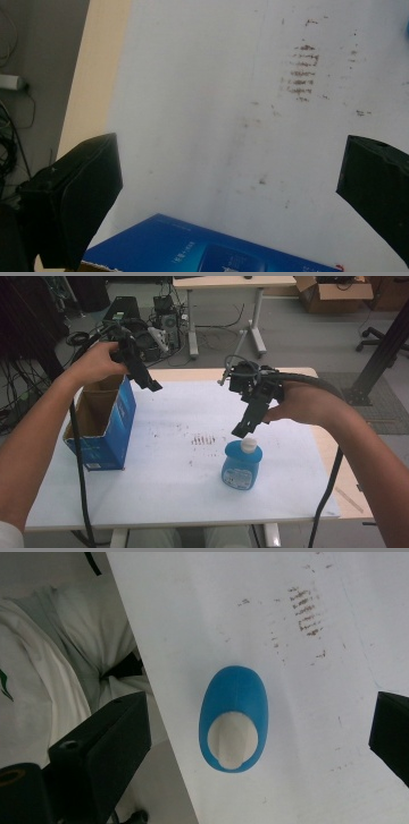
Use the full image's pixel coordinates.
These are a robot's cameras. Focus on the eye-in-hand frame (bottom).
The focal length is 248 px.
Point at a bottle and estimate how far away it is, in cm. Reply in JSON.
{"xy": [234, 716], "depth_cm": 16.0}
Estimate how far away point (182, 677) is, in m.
0.349
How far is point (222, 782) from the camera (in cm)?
35.5
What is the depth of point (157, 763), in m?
1.071
